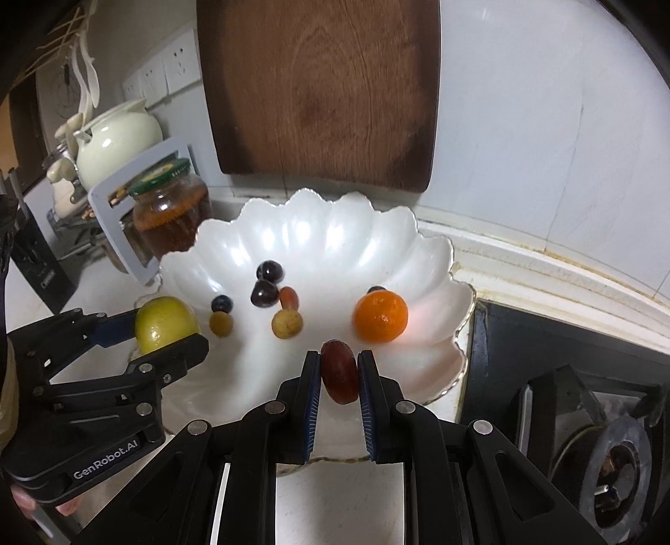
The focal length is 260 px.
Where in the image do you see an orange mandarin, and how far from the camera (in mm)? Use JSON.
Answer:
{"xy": [381, 316], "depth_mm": 200}

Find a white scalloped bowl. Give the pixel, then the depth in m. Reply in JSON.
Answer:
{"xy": [335, 234], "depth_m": 0.296}

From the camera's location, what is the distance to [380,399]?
0.08 metres

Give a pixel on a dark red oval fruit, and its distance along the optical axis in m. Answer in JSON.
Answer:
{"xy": [340, 370], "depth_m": 0.115}

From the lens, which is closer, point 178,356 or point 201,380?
point 178,356

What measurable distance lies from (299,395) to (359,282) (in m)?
0.19

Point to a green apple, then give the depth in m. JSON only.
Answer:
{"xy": [166, 324], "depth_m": 0.123}

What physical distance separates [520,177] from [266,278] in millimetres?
282

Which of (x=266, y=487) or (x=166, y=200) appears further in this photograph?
(x=166, y=200)

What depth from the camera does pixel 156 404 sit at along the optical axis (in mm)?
80

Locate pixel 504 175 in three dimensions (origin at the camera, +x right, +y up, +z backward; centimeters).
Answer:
(16.7, 11.4, -20.3)

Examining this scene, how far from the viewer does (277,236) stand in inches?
11.55

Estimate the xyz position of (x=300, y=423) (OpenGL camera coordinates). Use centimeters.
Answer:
(-1.2, -4.2, -7.2)

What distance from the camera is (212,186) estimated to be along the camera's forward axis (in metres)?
0.37

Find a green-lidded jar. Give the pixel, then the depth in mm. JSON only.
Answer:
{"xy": [171, 209], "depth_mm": 226}

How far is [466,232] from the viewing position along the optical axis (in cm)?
26.5

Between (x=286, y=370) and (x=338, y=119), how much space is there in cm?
23.0

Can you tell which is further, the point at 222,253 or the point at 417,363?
the point at 222,253

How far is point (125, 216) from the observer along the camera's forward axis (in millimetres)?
237

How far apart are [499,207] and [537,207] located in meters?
0.05

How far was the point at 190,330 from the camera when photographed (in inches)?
5.29

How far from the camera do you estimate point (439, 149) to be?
0.22 meters

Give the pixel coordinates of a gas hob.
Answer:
(586,419)
